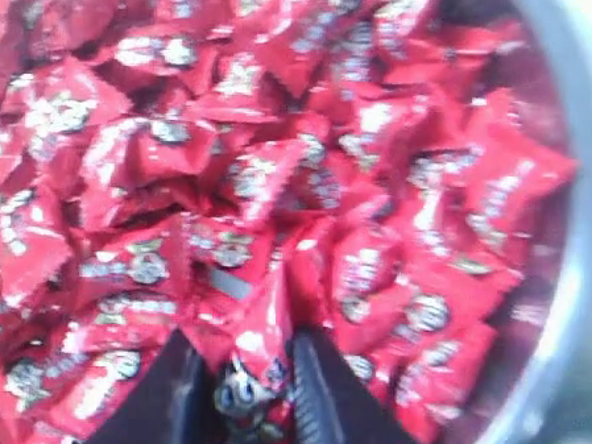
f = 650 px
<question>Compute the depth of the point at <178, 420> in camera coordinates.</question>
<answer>3 inches</answer>
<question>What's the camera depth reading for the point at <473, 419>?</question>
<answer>7 inches</answer>
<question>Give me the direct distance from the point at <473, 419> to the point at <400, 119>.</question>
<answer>3 inches</answer>
